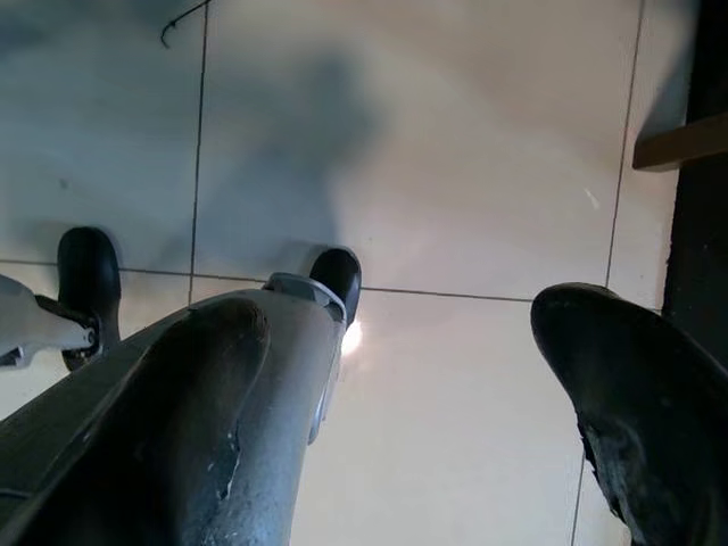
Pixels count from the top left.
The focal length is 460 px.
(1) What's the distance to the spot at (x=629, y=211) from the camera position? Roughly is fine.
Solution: 0.62 metres.
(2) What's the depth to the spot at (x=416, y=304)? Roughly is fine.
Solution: About 0.61 metres.
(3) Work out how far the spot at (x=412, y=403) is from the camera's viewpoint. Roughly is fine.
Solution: Somewhere near 0.63 metres.
